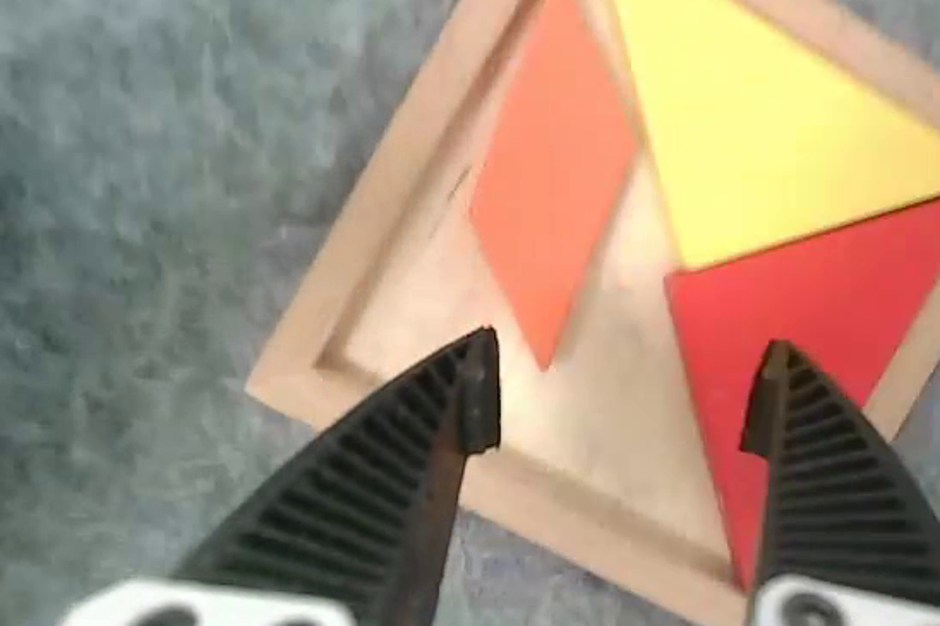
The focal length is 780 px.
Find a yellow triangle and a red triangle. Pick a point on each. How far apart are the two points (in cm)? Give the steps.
Yellow triangle: pixel (776, 148), depth ≈ 15.8 cm
Red triangle: pixel (844, 290), depth ≈ 16.1 cm
Offset in the image plane ≈ 3.3 cm
Depth offset = 16.1 - 15.8 = 0.3 cm
Total distance = √(offset in the image plane² + depth offset²) = √(3.3² + 0.3²) = 3.3 cm
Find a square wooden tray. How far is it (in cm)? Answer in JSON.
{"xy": [596, 475], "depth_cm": 16.6}
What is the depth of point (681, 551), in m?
0.168
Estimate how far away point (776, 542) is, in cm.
8.4
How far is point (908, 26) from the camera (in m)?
0.168
